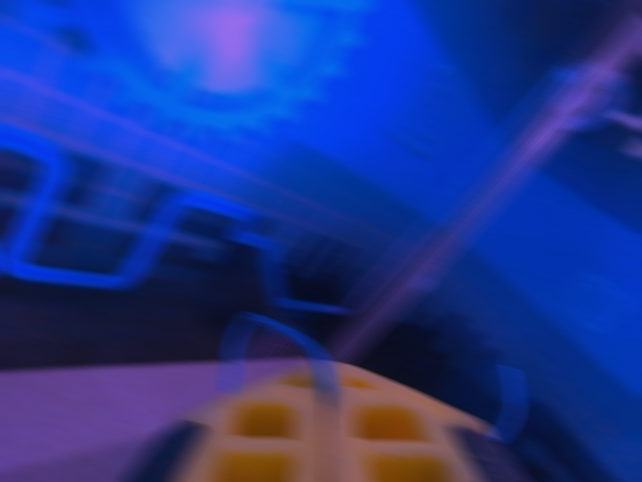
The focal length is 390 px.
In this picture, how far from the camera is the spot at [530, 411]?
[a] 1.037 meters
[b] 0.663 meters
b
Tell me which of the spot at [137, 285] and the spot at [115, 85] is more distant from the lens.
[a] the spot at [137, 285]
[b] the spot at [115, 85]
a
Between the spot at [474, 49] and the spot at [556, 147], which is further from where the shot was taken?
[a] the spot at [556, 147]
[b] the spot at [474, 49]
a
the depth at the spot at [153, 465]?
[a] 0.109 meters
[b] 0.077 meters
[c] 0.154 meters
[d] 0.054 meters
d
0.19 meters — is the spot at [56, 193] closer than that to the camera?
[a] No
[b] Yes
a
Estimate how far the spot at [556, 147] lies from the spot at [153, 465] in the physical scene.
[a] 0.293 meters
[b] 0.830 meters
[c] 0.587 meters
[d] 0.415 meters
b
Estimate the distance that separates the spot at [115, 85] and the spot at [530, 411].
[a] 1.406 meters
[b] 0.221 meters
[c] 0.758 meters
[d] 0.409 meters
c
